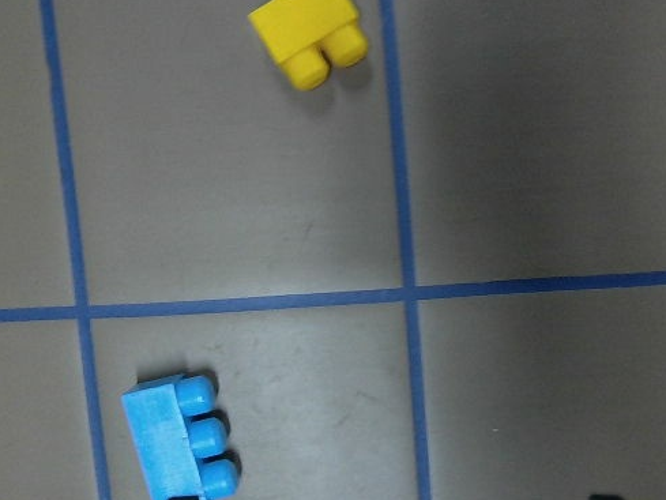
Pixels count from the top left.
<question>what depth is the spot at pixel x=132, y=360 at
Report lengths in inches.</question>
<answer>18.4 in</answer>
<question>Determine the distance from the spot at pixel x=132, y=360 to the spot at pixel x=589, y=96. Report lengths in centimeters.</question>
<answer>38.0 cm</answer>
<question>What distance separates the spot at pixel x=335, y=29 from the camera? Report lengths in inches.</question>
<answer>16.6 in</answer>
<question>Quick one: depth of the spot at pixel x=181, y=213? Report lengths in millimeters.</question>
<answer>462 mm</answer>
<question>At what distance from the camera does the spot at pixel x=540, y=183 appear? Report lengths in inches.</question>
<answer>17.7 in</answer>
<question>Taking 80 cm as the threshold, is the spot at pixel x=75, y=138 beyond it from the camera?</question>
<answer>no</answer>
